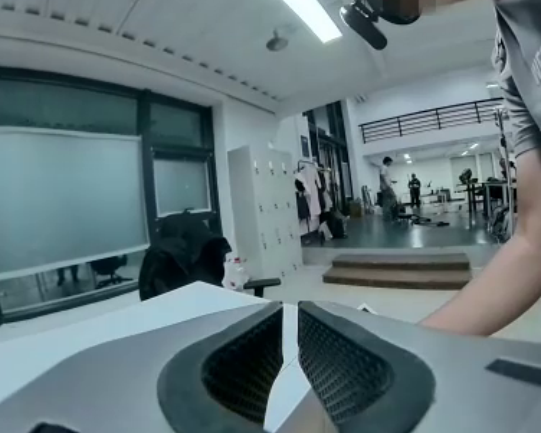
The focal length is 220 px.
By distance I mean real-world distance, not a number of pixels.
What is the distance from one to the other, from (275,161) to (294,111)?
50.28 inches

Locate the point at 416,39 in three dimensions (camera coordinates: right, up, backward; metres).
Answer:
(1.746, 2.145, -1.797)

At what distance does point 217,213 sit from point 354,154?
353.3 centimetres

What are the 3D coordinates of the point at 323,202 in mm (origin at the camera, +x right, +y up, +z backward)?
(1010, 272, -4088)

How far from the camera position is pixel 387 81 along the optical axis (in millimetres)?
2518

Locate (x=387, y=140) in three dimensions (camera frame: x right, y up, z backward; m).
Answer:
(2.884, 1.868, -4.694)

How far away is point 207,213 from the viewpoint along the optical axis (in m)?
2.96

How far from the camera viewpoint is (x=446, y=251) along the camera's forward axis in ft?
7.92

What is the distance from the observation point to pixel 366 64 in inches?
96.49

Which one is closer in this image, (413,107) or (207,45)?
(207,45)

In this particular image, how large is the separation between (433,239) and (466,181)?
111.30 inches

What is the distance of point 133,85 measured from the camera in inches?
81.25

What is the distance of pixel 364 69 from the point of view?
8.508ft

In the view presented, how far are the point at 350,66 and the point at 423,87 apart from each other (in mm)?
3314

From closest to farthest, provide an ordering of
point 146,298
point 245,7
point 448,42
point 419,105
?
1. point 146,298
2. point 245,7
3. point 448,42
4. point 419,105

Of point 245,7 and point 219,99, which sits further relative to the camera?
point 219,99

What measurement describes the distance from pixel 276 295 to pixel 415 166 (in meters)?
4.75

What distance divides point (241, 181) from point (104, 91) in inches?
76.83

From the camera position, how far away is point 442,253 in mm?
2429

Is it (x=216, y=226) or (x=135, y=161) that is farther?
(x=216, y=226)

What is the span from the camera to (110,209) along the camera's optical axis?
2.07 metres

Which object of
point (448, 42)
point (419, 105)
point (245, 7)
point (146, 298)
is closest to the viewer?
point (146, 298)

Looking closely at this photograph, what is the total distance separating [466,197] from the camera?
13.641 ft
